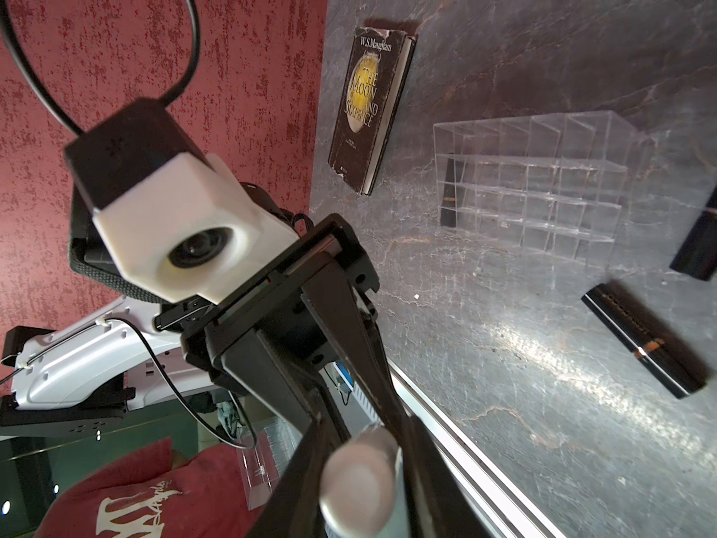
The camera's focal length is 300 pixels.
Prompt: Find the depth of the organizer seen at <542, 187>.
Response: 27.5 cm

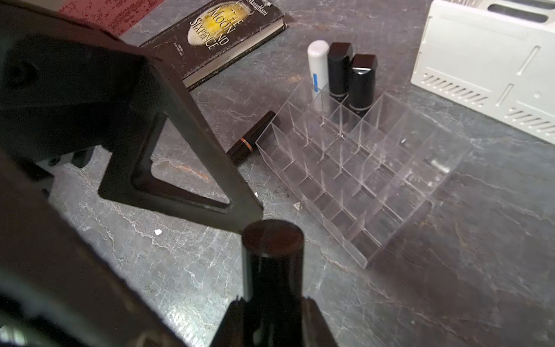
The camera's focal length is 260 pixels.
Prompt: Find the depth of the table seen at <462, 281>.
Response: 20.5 cm

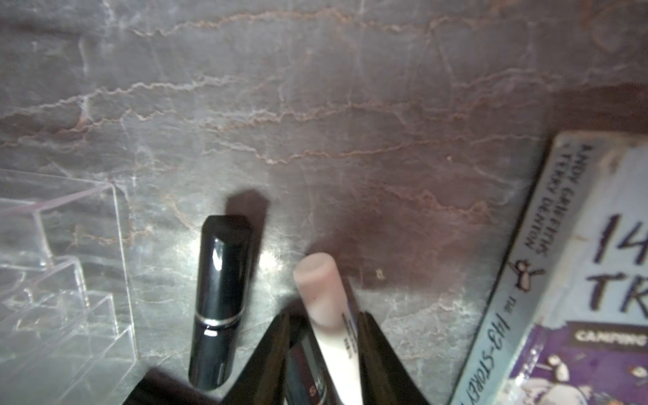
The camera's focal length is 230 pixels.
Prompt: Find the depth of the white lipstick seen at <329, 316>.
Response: 9.4 cm

